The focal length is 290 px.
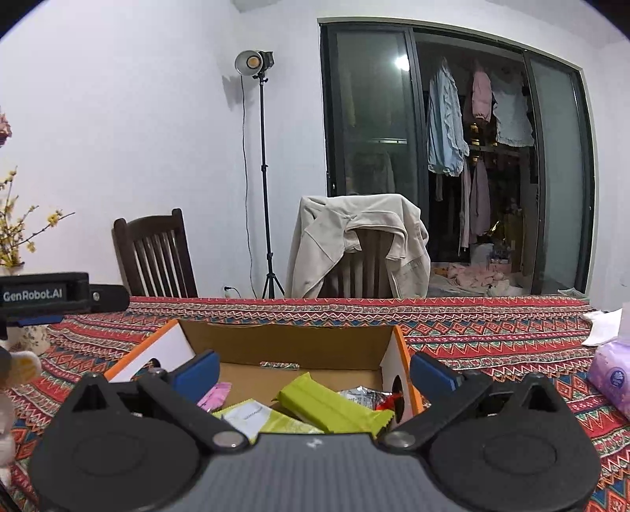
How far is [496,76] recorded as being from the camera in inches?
73.67

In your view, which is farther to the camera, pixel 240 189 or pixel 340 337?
pixel 240 189

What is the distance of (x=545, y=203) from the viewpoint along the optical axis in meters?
1.69

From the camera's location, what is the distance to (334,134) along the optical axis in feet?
5.75

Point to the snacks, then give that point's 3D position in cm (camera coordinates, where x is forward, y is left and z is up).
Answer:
(334,407), at (24.6, -1.7, -11.1)

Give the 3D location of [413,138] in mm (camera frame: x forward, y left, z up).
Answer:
(1728, -663, 985)

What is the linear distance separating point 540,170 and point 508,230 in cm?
167.6

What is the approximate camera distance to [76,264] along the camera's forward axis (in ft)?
2.07

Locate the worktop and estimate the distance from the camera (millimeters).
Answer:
(492,326), 475 millimeters

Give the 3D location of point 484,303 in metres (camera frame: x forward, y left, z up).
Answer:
(0.578, -0.378, -0.044)

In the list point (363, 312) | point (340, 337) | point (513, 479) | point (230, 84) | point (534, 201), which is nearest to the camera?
point (513, 479)

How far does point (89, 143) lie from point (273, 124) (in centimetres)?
124.5

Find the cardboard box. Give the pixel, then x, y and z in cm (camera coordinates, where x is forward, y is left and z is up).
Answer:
(291,340), at (39.2, 3.3, -7.7)

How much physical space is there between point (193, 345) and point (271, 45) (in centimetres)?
199.7

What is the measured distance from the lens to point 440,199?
2828mm

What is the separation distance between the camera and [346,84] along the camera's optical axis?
167.6 cm

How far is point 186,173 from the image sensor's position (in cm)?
118.7

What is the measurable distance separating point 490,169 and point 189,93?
10.610ft

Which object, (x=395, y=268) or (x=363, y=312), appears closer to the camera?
(x=363, y=312)

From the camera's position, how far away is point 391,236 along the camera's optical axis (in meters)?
1.11
